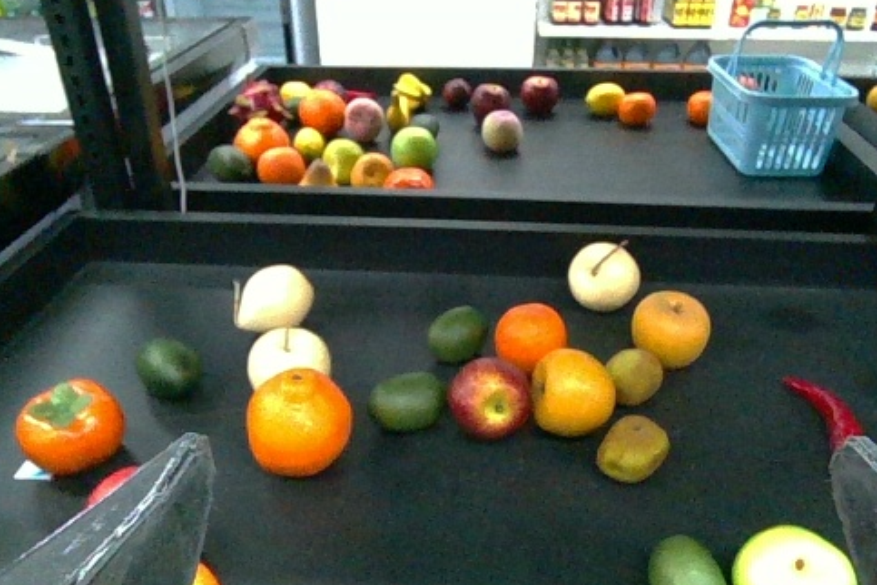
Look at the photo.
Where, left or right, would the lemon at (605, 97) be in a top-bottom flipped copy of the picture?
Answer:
Right
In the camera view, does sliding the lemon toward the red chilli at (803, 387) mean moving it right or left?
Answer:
Right
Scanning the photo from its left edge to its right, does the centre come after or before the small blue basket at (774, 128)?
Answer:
Before
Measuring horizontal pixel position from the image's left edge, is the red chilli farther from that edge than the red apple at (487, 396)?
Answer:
Yes
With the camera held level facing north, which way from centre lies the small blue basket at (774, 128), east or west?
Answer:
East
